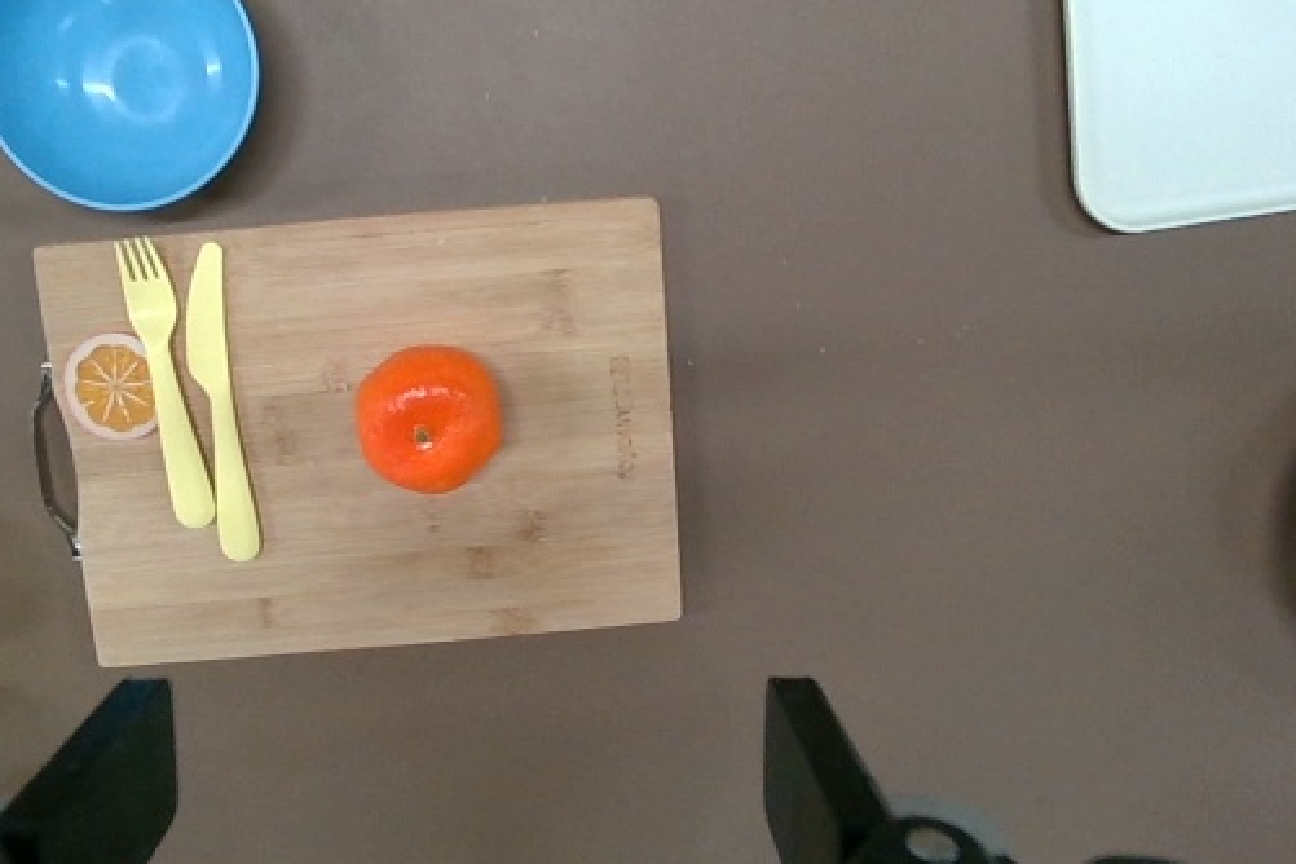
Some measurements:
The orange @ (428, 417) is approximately 71 mm in width.
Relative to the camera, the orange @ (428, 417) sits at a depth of 486 mm.
